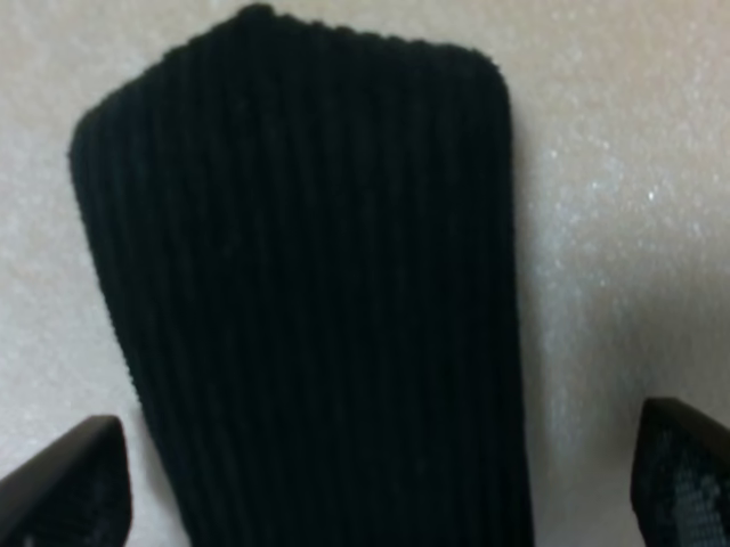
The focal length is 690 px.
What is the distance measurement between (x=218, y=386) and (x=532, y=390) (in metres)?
0.06

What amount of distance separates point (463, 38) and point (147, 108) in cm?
4.6

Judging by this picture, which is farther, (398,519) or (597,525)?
(597,525)

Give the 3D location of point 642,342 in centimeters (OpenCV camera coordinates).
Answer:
(4.7, 1.2, 12.0)

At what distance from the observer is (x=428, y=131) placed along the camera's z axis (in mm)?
81

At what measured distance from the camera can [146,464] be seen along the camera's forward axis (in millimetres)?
137

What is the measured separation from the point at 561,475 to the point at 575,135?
0.215 ft

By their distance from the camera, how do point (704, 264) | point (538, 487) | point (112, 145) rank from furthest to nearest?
1. point (538, 487)
2. point (704, 264)
3. point (112, 145)

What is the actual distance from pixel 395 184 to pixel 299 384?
3.0 cm

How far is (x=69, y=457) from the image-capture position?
90 millimetres

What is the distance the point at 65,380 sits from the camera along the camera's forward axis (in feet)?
0.43

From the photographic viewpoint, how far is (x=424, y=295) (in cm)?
8.8

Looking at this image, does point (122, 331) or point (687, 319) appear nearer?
point (122, 331)

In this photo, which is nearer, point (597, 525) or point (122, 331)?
point (122, 331)

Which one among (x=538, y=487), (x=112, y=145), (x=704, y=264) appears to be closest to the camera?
(x=112, y=145)

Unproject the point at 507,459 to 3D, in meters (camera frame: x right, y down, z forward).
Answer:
(0.020, 0.027, 0.100)

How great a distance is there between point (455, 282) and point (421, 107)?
0.072 feet

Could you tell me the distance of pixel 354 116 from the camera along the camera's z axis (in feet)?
0.26

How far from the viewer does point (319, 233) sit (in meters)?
0.08

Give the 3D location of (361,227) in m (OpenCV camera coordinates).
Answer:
(-0.001, -0.006, 0.084)

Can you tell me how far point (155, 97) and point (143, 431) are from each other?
75mm

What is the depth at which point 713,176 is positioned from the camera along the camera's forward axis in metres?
0.11

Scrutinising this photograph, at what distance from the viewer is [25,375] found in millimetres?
130
